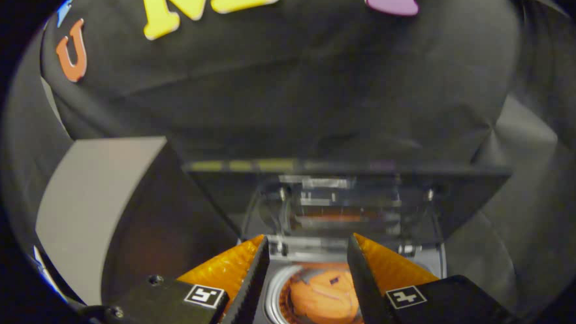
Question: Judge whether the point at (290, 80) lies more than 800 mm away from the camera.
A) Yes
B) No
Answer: B

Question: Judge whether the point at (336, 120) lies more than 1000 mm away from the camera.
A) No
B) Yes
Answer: A

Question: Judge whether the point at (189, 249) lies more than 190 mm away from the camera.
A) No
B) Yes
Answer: B

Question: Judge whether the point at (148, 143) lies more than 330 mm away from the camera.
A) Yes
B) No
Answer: B

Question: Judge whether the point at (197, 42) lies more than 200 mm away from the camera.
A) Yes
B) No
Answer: A

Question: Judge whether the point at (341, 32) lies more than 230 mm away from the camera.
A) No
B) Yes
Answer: B

